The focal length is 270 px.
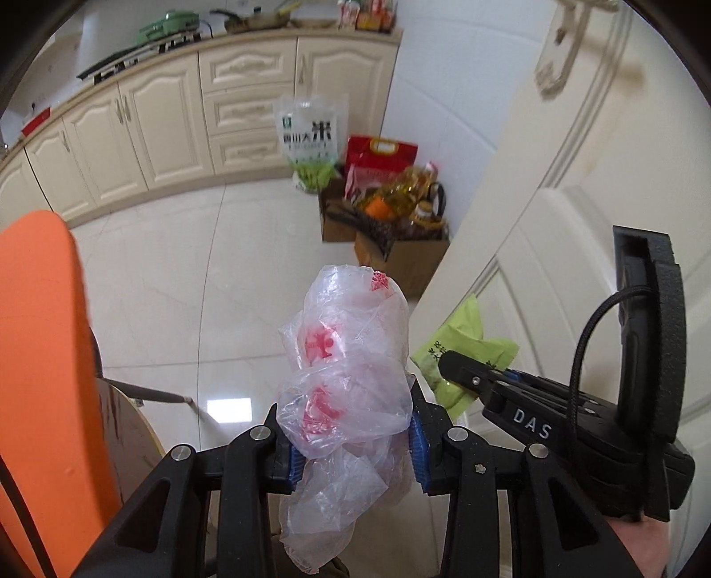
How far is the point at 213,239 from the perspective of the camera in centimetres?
111.0

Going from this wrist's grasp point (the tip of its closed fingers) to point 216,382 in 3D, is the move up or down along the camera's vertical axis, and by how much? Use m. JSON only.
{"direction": "down", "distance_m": 0.197}

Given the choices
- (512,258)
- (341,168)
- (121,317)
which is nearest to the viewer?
(512,258)

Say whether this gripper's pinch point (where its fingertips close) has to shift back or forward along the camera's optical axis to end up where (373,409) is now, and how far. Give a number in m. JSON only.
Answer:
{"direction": "back", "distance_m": 0.039}

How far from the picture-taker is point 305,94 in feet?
3.207

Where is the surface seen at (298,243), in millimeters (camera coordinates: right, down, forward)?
(-255, -275, 1155)

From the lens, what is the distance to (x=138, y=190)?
43.18 inches

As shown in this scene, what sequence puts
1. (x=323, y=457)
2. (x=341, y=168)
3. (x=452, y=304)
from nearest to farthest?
1. (x=323, y=457)
2. (x=452, y=304)
3. (x=341, y=168)

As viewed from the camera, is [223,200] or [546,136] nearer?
[546,136]

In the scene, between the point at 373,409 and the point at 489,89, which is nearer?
the point at 373,409

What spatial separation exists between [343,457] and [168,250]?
4.321 ft

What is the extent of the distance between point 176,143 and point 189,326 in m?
0.886

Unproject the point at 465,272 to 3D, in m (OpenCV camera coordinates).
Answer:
(0.215, -0.076, 0.563)

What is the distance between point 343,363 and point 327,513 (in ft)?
0.185

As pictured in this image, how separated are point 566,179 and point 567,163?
2.2 centimetres

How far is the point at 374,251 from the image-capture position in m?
0.904

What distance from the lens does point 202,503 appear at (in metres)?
0.061

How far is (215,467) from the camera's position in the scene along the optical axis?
68 millimetres

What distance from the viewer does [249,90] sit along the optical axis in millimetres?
889

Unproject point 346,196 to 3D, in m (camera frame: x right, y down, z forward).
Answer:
(-0.054, -0.438, 1.057)

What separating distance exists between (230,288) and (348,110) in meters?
0.938

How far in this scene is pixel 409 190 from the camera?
0.834 m

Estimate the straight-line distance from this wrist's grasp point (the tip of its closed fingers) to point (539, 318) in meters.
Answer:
0.337

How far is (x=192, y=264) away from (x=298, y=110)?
30.78 inches

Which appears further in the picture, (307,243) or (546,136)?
(307,243)

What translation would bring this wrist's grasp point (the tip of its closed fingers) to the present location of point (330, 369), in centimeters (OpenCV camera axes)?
(-1.0, -1.5, -3.4)

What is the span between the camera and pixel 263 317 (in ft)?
3.168
